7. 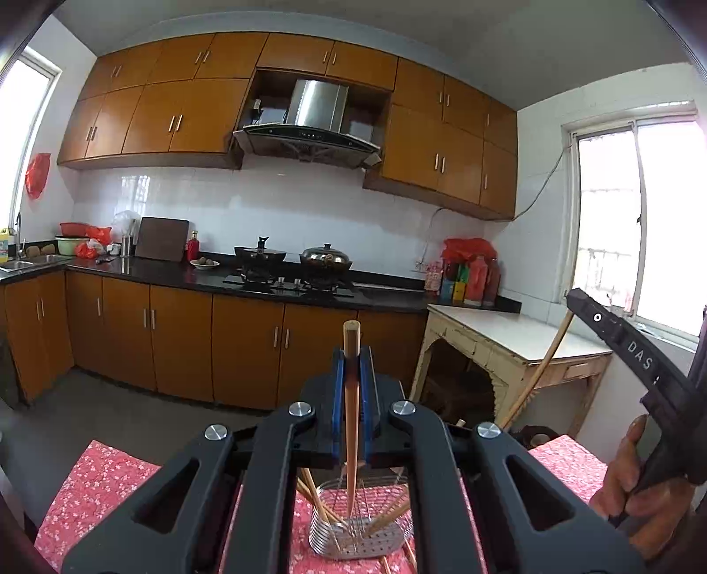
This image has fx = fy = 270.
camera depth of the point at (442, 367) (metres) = 1.5
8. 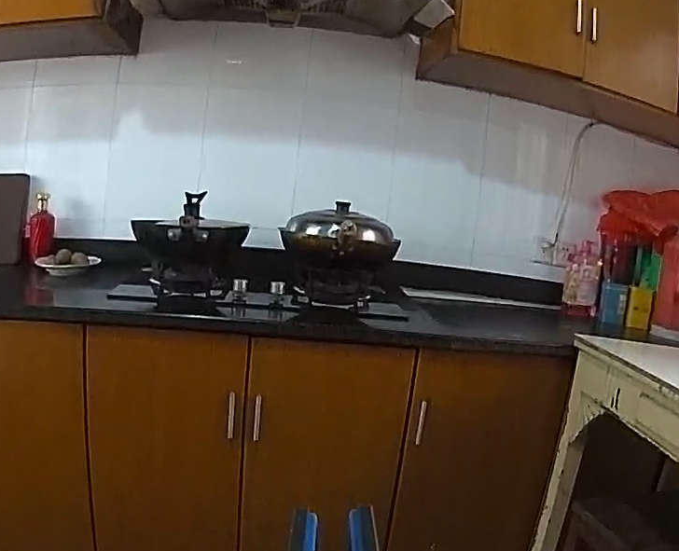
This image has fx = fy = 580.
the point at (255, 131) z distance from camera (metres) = 1.7
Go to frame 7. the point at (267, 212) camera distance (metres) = 1.8
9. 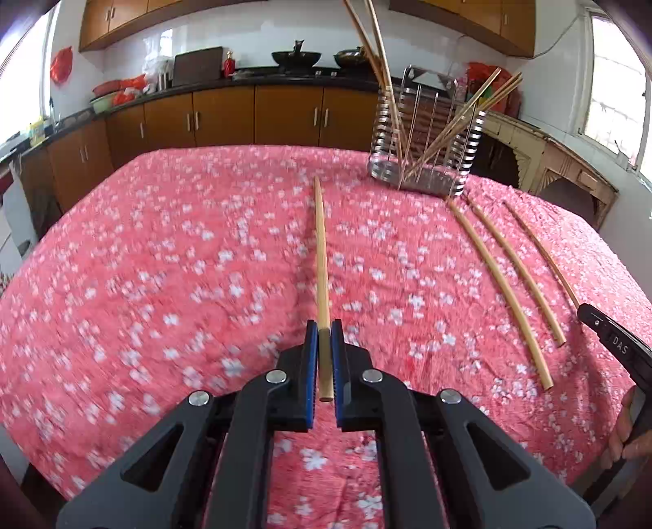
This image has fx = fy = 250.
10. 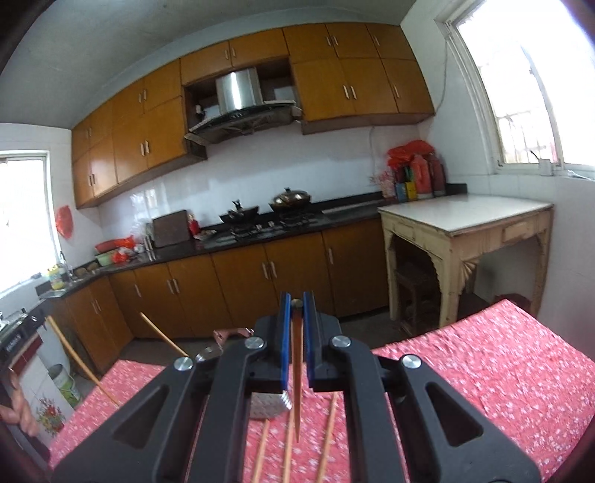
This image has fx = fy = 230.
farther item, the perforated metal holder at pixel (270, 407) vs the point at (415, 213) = point at (415, 213)
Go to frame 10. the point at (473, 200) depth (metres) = 1.0
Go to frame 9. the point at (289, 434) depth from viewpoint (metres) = 0.1
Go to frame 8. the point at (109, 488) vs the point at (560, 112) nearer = point at (109, 488)
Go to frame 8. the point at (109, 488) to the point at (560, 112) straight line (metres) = 1.8
